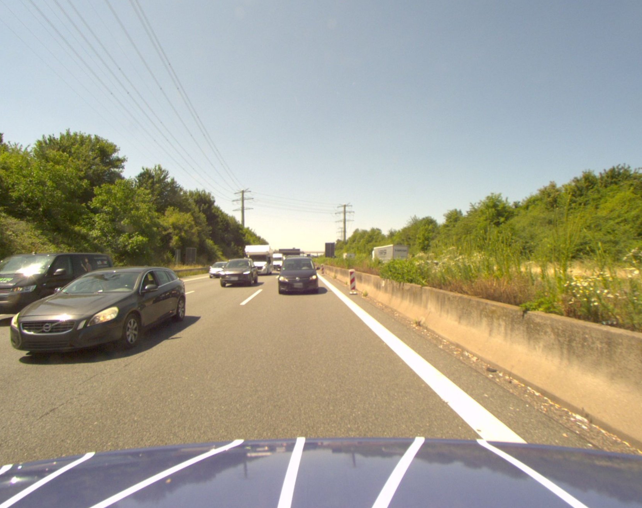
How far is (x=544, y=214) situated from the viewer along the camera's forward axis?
41.3 m

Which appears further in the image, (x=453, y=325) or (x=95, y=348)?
(x=453, y=325)

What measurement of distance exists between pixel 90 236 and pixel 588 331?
36277mm

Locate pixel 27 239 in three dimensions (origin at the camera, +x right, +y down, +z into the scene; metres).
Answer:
(-20.01, -0.98, 22.76)

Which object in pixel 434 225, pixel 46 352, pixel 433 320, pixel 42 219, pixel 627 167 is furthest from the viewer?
pixel 434 225

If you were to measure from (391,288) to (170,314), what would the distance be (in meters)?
6.26

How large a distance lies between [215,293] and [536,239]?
35.7 metres

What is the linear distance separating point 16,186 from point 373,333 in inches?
1199

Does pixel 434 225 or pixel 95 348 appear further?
pixel 434 225

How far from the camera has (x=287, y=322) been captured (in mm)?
9089

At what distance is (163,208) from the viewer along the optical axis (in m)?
56.2

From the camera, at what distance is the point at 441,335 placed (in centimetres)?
659

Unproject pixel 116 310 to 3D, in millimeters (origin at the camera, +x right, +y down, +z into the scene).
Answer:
(-3561, 984, 5856)

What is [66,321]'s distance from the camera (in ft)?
17.2

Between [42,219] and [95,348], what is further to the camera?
[42,219]

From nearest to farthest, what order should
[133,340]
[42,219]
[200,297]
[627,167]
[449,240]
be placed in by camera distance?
[133,340], [200,297], [42,219], [627,167], [449,240]

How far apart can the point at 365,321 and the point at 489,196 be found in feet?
182

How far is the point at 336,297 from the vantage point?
1471 cm

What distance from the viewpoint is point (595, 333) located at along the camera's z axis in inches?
145

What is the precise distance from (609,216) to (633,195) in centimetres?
217

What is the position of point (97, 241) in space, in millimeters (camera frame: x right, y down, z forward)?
(-21641, -1211, 32665)

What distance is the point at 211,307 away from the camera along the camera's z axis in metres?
12.3

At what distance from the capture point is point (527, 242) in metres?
39.8
